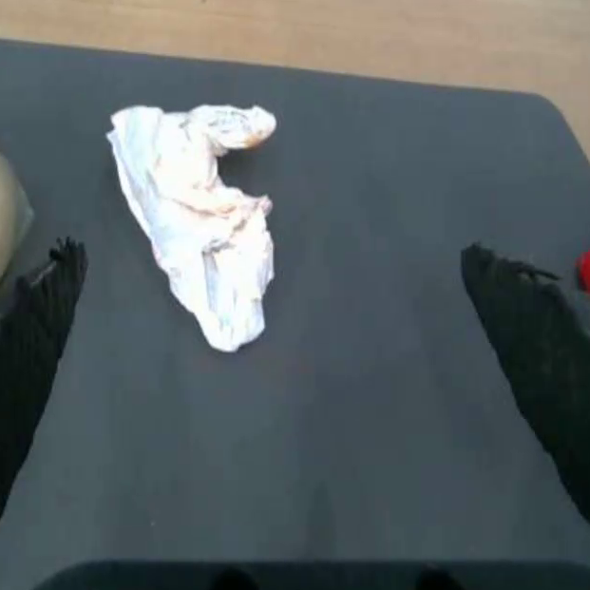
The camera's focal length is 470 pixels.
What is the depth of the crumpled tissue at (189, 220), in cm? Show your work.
Real span ~ 8.0 cm
Edge pixels: (189, 311), (191, 109)
Apparent span = sqrt((191 - 189)**2 + (311 - 109)**2) = 202 px
Depth = focal length * real span / apparent span = 470 * 8.0 / 202 = 18.6 cm
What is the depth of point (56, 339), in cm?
10.6
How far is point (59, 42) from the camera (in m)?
0.256
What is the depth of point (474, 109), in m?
0.283
